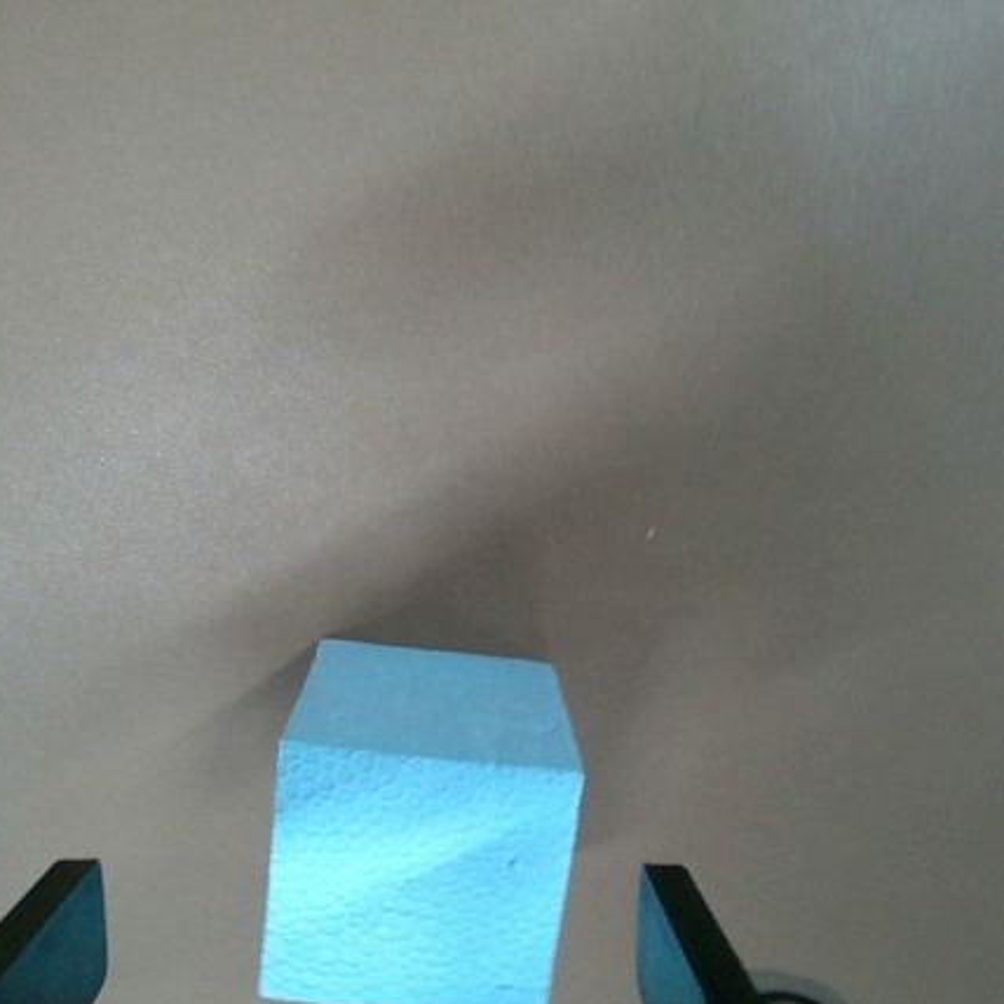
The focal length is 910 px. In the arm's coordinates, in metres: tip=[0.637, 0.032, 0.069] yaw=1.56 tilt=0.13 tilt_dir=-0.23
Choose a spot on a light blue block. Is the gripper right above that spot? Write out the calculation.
Light blue block: pixel (425, 864)
Where the gripper would land: (377, 869)
Gap right in the image ≈ 0.009 m
Gap up in the image ≈ 0.001 m
Image right, in the arm's axes = (cos(yaw), sin(yaw)) = (cos(1.56), sin(1.56)) = (0.011, 1.000)
Image up, in the arm's axes = (-sin(yaw), cos(yaw)) = (-1.000, 0.011)
Move = gap right * image right + gap up * image up = 0.009 * (0.011, 1.000) + 0.001 * (-1.000, 0.011) = (-0.001, 0.009) m
New position = tip + move = (0.637, 0.032) + (-0.001, 0.009) = (0.636, 0.041) m
Distance to move = sqrt((-0.001)^2 + 0.009^2) = 0.009 m
Lined up (within 0.02 m)? 0.009 < 0.02, so yes
